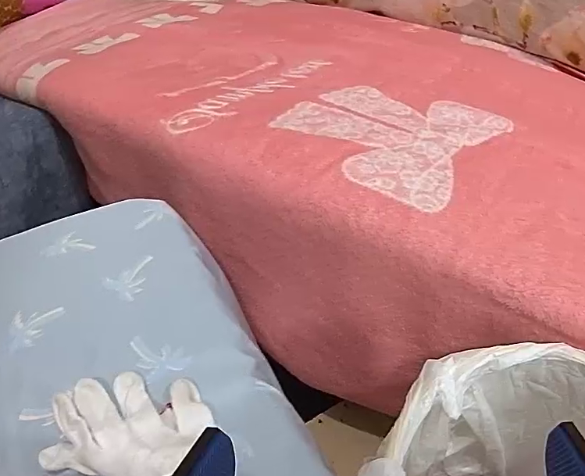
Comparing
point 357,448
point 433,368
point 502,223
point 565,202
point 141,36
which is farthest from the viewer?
point 141,36

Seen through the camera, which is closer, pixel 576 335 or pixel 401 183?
pixel 576 335

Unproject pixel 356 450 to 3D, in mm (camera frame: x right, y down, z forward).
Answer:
(69, 245, 515)

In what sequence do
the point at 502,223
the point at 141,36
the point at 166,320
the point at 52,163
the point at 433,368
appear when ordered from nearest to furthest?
the point at 433,368 → the point at 166,320 → the point at 502,223 → the point at 52,163 → the point at 141,36

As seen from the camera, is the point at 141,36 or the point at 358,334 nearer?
the point at 358,334

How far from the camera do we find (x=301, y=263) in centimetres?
46.0

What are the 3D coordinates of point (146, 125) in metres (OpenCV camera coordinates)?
(-0.173, -0.132, 0.534)

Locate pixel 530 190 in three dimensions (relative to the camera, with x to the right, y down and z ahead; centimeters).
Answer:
(24.1, -5.4, 44.9)

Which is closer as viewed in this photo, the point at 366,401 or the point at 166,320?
the point at 166,320

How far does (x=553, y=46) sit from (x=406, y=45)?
30.9cm

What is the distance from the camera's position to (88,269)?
1.313ft

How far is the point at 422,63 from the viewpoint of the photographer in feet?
2.345

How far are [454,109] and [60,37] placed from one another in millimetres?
737

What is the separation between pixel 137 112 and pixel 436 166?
0.353 meters

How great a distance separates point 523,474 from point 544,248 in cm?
22.7

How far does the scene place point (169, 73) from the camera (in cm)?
63.4

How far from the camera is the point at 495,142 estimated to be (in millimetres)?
519

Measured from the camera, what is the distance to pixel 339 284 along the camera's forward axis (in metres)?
0.440

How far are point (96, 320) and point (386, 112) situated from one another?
1.294 ft

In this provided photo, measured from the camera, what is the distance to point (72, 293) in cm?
37.6

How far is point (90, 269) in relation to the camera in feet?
1.312

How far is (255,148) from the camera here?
1.546 ft

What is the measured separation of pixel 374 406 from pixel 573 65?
76.9 centimetres
